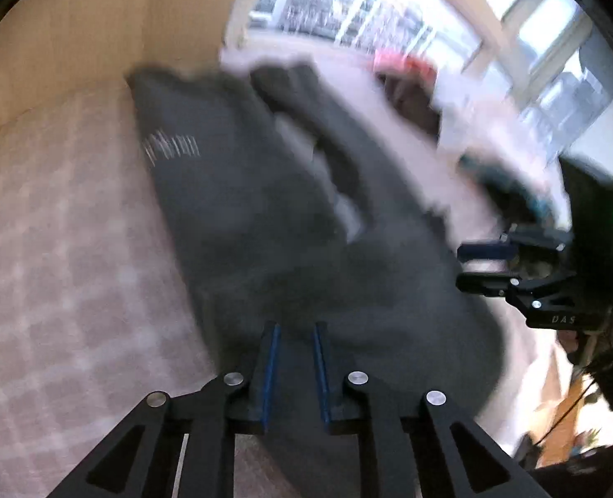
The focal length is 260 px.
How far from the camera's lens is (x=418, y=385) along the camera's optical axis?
15.7 centimetres

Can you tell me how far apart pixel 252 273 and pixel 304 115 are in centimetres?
18.4

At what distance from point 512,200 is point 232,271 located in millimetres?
487

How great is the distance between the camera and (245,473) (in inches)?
3.87

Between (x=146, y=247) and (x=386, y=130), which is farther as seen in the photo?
(x=386, y=130)

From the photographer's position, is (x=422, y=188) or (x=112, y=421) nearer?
(x=112, y=421)

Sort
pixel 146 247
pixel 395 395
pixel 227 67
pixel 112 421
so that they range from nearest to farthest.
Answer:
pixel 395 395 → pixel 112 421 → pixel 146 247 → pixel 227 67

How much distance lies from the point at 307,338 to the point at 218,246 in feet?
0.264

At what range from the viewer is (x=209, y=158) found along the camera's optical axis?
0.189 m

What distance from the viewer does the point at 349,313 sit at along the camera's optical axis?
16.7 centimetres

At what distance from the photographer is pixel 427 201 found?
28.0cm

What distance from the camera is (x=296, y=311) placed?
0.502 ft

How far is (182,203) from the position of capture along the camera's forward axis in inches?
6.48

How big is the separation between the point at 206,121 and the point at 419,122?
0.344 metres

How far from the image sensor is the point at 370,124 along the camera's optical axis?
324 mm

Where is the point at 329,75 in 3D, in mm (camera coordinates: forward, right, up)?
(379, 43, 311)

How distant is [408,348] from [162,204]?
210 mm

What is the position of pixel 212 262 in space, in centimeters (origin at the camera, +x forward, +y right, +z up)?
(15.2, -5.9, -0.8)

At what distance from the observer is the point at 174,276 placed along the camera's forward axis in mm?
145

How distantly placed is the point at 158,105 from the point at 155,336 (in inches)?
8.84

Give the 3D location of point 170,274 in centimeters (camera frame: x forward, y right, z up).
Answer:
(14.5, -8.6, -1.6)

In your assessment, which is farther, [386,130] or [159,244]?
[386,130]

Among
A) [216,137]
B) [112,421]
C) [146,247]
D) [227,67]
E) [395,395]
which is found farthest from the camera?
[227,67]
